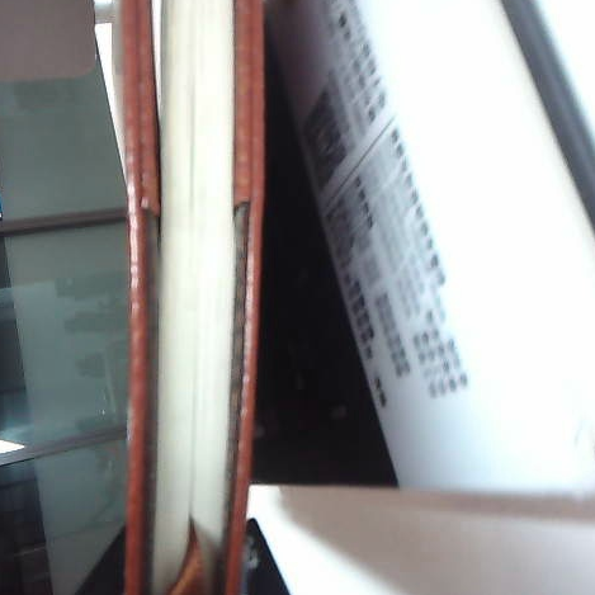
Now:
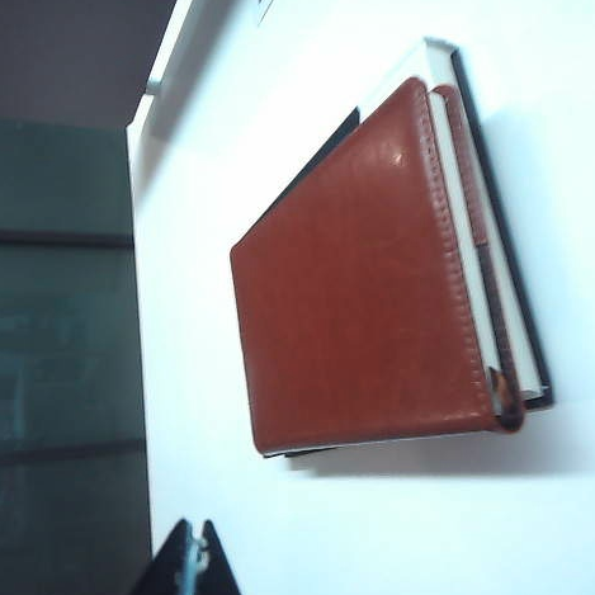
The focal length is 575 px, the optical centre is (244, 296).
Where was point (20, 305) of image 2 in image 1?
[97, 283]
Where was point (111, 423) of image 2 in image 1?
hidden
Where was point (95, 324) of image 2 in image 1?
hidden
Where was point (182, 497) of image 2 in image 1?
hidden
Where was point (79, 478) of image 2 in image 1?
hidden
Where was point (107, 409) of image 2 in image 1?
hidden
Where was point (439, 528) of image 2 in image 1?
out of view
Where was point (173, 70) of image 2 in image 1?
out of view
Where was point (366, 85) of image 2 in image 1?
out of view
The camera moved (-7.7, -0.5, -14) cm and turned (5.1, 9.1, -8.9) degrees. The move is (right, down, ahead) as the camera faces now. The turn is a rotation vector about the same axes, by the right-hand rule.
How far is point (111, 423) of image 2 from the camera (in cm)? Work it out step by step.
In image 1: hidden, so can't triangulate
Estimated depth ~ 295.3 cm
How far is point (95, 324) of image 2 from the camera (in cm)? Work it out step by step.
In image 1: hidden, so can't triangulate
Estimated depth ~ 305.5 cm
